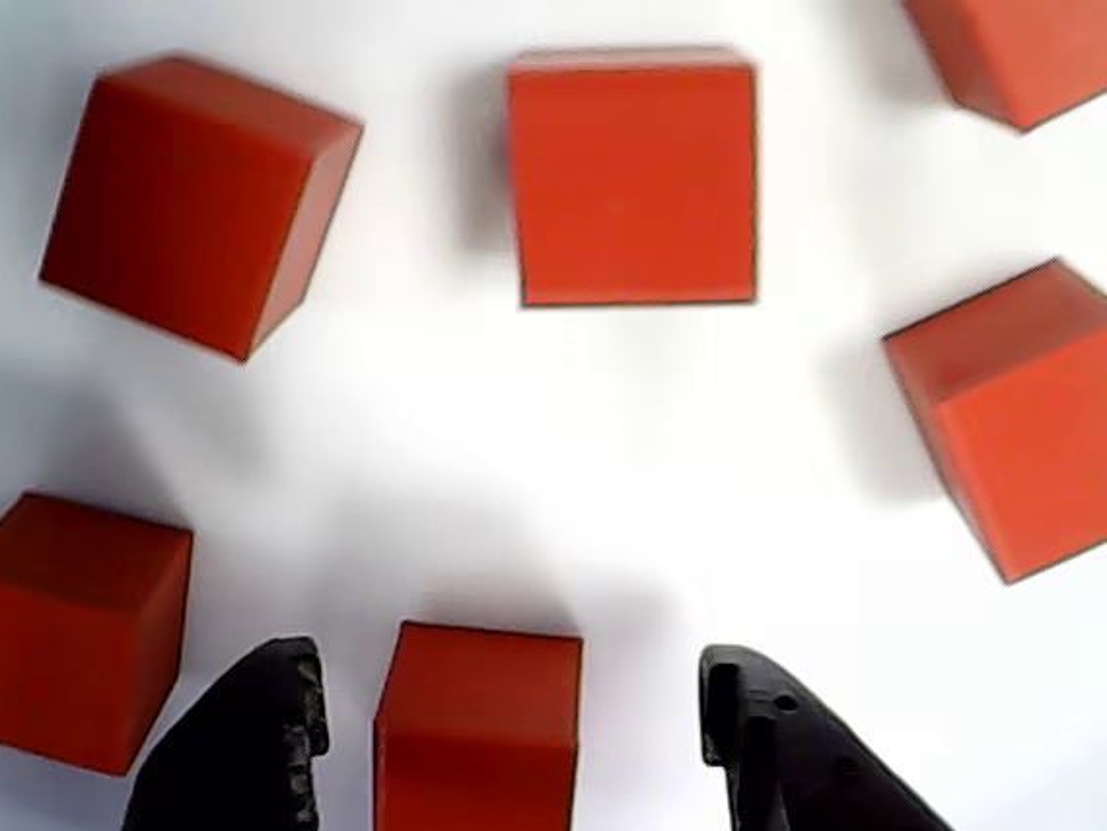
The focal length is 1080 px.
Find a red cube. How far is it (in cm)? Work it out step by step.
Location: (477, 744)
Endpoints: (377, 748), (574, 767)
Size in the image = √((574 − 377)² + (767 − 748)²) = 198 px
Actual size ≈ 1.9 cm
Distance = focal length × actual size ÷ size in the image = 1080 × 1.9 ÷ 198 = 10.4 cm
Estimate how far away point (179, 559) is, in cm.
11.3
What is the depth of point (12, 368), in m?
0.11
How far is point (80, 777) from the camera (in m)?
0.13
